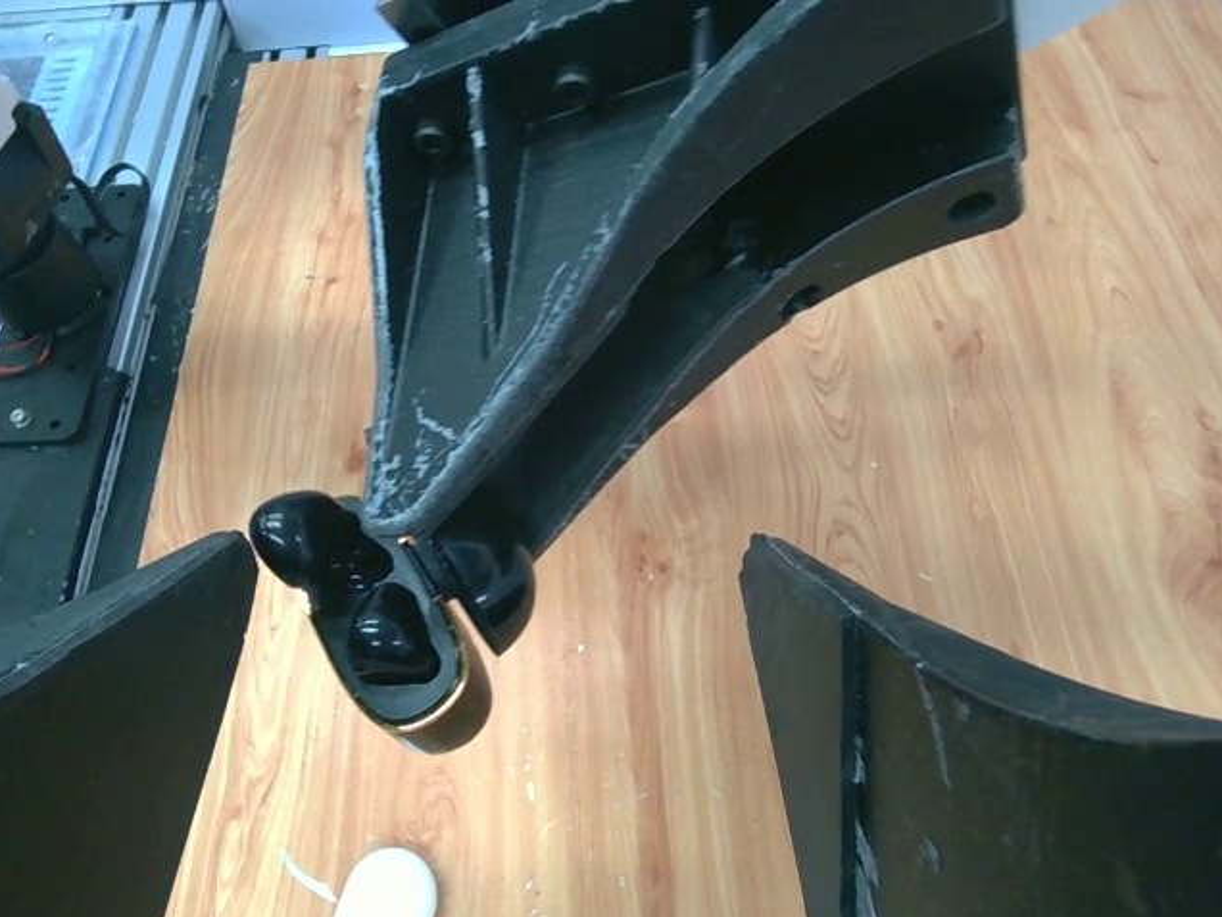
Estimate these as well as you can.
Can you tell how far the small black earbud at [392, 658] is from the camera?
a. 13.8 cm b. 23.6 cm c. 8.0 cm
a
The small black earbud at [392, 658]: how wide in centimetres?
1.4 cm
